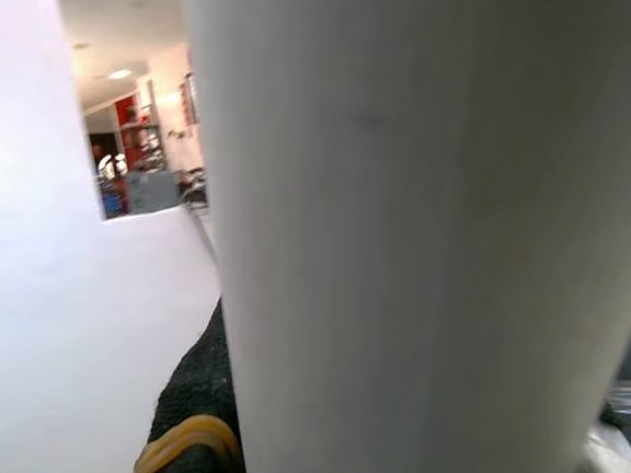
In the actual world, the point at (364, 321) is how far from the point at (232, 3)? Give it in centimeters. around 3.6 cm
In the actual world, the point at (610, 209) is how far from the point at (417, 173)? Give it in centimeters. around 2.0 cm
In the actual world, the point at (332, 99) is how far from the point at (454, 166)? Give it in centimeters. around 1.3 cm
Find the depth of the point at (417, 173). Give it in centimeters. around 4.2 cm
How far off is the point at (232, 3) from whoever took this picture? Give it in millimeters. around 44 mm
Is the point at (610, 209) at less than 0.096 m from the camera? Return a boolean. true
